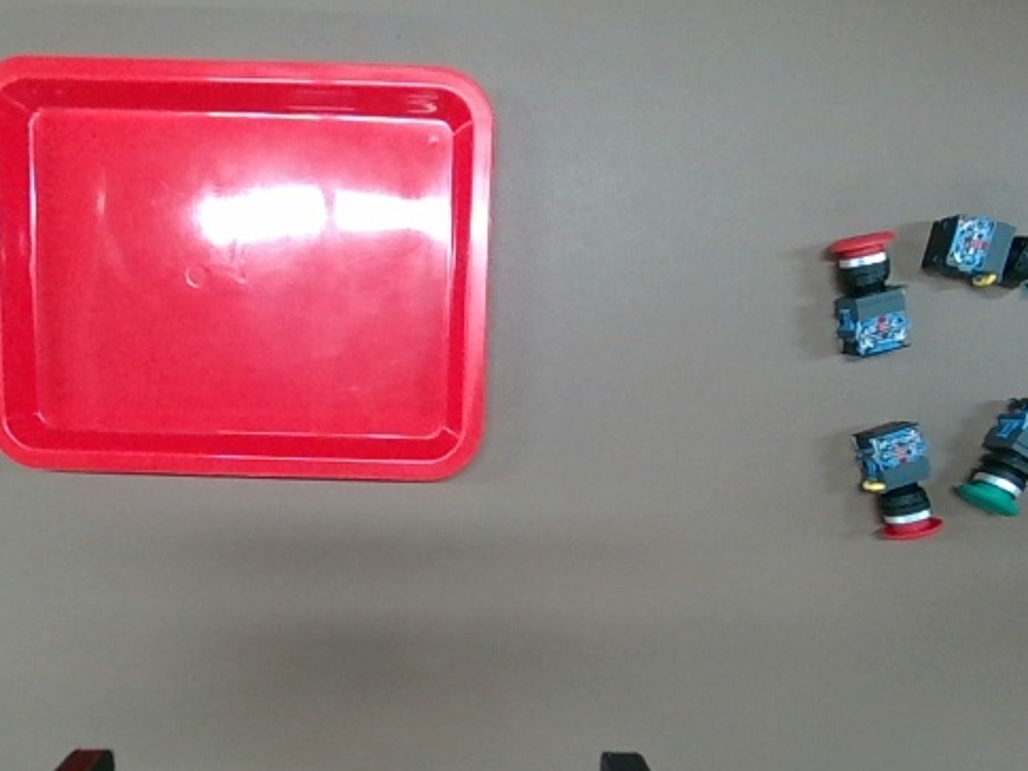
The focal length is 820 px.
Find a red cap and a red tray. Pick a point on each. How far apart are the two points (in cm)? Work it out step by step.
Red cap: at (863, 244), depth ≈ 53.4 cm
Red tray: at (232, 250), depth ≈ 55.8 cm
Gap in the image plane ≈ 41.8 cm
Depth gap = 55.8 - 53.4 = 2.4 cm
Straight-line distance = sqrt(gap in the image plane^2 + depth gap^2) = sqrt(41.8^2 + 2.4^2) = 41.9 cm
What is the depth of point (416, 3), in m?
0.536
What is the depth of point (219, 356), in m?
0.568
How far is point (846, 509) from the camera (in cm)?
58.5
